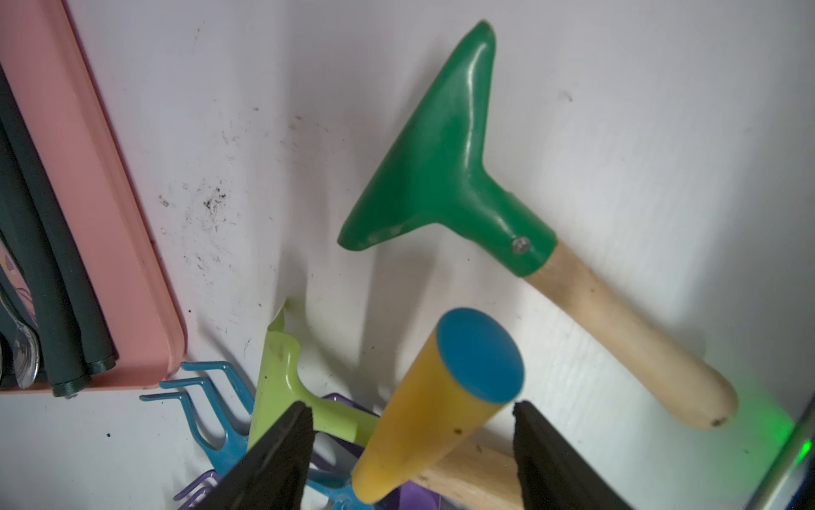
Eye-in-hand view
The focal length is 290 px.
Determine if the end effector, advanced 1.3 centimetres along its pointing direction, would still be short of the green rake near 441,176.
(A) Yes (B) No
A
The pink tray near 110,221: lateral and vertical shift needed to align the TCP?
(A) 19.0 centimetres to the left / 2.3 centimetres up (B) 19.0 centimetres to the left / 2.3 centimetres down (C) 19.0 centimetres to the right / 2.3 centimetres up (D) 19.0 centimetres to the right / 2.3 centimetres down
A
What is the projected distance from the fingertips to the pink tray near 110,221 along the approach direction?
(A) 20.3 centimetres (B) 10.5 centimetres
B
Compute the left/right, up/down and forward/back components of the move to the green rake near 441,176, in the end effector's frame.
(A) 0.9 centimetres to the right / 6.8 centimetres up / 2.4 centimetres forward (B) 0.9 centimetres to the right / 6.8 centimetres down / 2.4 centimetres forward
A
